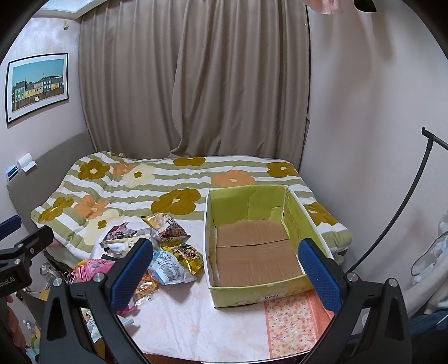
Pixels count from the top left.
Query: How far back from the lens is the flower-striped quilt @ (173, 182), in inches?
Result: ~45.3 inches
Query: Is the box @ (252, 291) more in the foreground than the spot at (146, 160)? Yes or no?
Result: yes
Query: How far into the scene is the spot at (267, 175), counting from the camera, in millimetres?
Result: ~1199 millimetres
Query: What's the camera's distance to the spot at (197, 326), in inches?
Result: ~11.2 inches
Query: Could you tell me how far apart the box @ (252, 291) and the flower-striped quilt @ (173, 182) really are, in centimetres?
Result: ~99.8 centimetres
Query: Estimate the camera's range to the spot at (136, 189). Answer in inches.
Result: ~42.4 inches
